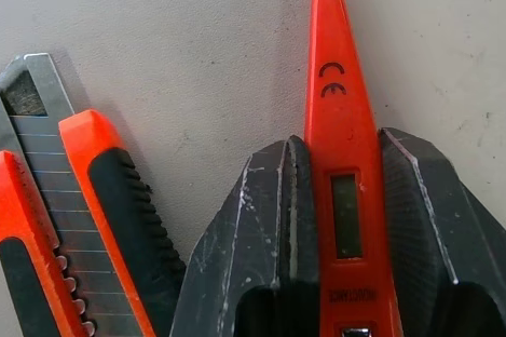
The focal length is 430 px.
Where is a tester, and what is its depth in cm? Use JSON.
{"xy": [331, 119], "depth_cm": 9.1}
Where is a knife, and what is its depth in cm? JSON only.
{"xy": [62, 238], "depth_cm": 9.1}
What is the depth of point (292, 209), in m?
0.07
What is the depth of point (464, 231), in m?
0.06
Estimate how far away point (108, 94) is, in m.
0.10
